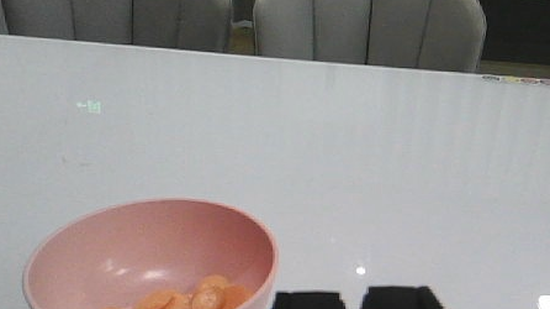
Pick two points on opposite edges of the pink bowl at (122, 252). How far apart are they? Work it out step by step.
Physical size ≈ 12.3 cm
Edge pixels: (24, 290), (269, 290)
Size in the image = 269 - 24 = 245 px
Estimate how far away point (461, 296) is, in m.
0.421
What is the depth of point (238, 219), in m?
0.397
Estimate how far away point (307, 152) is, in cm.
61.2
